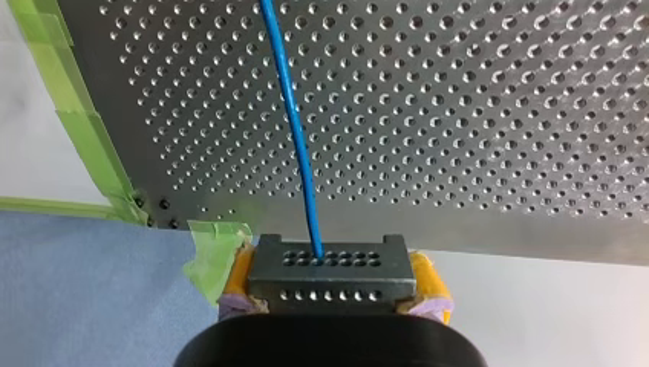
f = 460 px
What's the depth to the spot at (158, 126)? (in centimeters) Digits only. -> 41.6
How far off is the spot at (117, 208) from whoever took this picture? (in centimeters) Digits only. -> 51.9
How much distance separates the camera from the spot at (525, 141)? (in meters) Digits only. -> 0.364
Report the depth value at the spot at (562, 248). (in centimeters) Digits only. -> 44.0
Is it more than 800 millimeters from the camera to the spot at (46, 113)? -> nope
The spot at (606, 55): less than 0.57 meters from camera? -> yep
